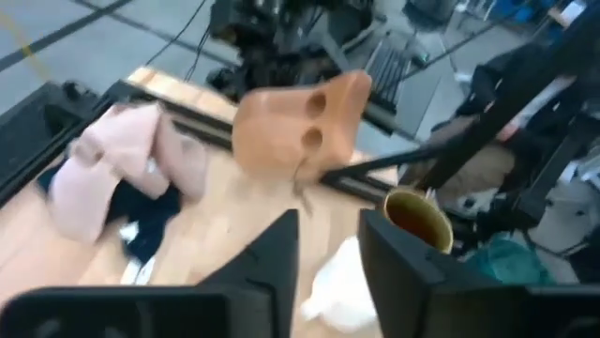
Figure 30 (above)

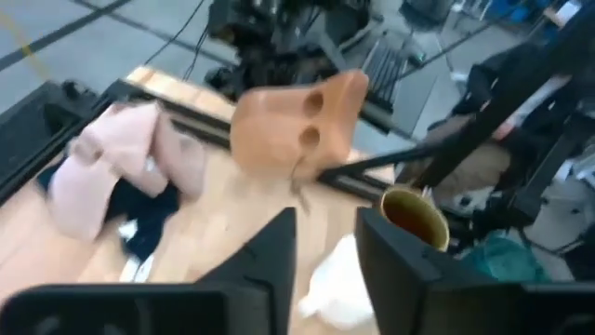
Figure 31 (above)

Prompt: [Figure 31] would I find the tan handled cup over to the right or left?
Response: right

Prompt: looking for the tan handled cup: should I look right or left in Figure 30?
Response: right

